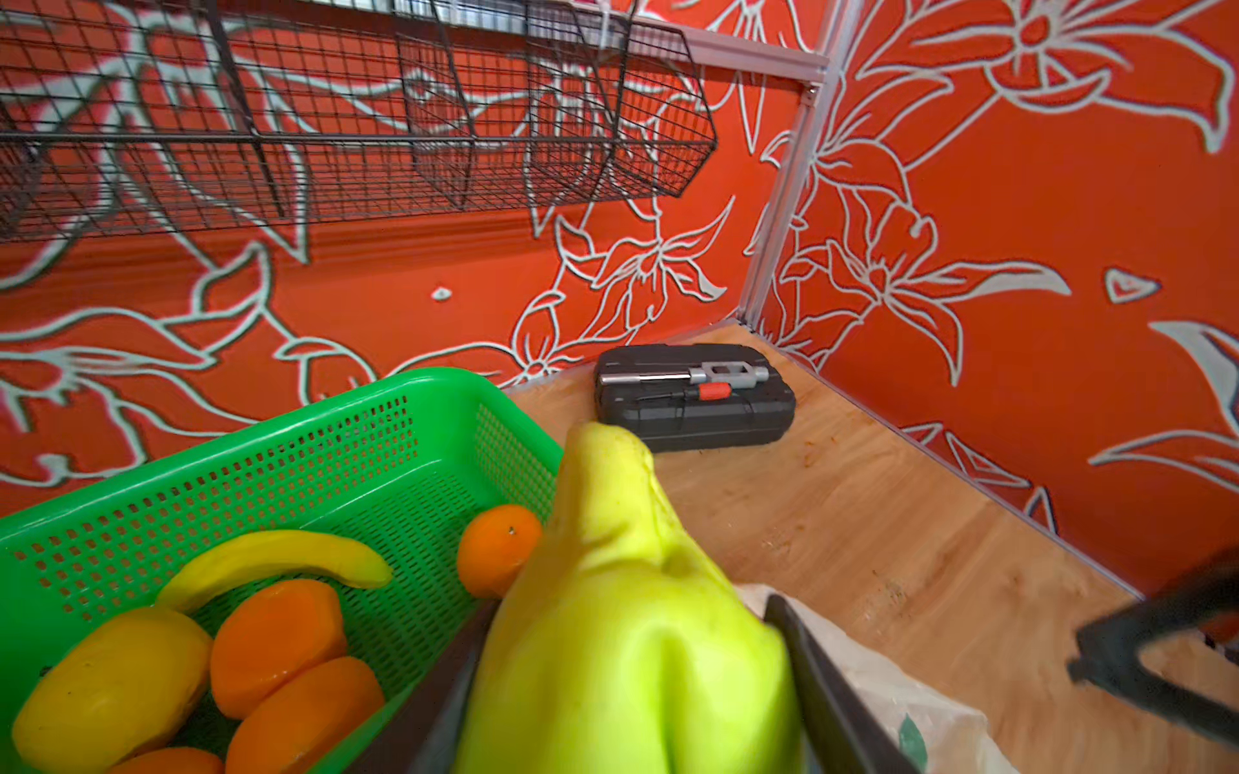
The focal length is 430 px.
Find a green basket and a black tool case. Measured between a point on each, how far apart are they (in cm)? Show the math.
Green basket: pixel (381, 466), depth ≈ 43.1 cm
Black tool case: pixel (750, 417), depth ≈ 52.5 cm
Gap across the image ≈ 39.5 cm
Depth gap = 52.5 − 43.1 = 9.4 cm
Distance = √(gap across the image² + depth gap²) = √(39.5² + 9.4²) = 40.6 cm
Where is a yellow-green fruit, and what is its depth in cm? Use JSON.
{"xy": [113, 700], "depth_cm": 23.6}
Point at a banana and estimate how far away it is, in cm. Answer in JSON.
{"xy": [277, 552], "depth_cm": 34.1}
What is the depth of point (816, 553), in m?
0.455
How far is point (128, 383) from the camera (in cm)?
37.0
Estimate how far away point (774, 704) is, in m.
0.069
